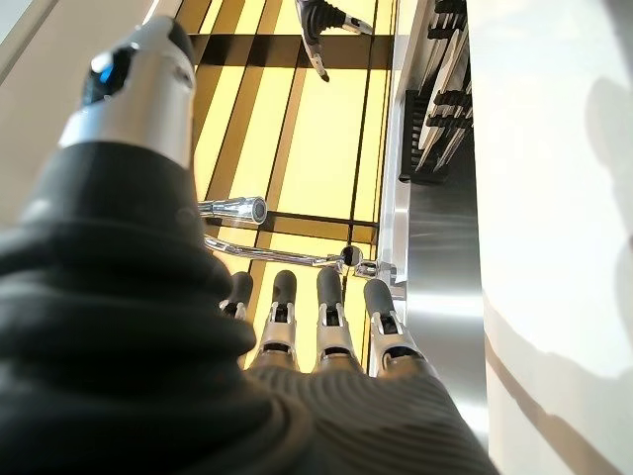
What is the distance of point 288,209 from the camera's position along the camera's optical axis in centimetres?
78.2

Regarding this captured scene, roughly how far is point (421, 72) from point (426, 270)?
0.389 meters

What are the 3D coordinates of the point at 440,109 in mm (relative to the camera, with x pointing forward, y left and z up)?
(444, -206, 157)

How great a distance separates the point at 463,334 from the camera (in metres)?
0.492

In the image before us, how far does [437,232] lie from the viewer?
0.561 metres

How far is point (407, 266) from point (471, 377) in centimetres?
18.3

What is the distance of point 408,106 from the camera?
66.3cm

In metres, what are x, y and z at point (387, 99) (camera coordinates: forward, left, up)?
(0.876, -0.258, 0.340)

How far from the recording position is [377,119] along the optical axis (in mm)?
851

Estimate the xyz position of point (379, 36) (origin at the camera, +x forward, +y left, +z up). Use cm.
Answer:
(89.2, -23.8, 52.5)

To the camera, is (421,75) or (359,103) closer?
(421,75)

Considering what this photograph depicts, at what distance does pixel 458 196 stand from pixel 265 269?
441mm

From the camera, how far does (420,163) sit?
576mm

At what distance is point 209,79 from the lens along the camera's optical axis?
3.419ft

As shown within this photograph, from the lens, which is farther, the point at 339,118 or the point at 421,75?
the point at 339,118

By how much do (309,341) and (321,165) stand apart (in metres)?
0.440

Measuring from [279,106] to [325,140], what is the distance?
19.4 cm

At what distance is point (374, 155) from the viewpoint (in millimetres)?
802

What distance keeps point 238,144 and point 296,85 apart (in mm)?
259

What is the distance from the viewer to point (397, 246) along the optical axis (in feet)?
1.871
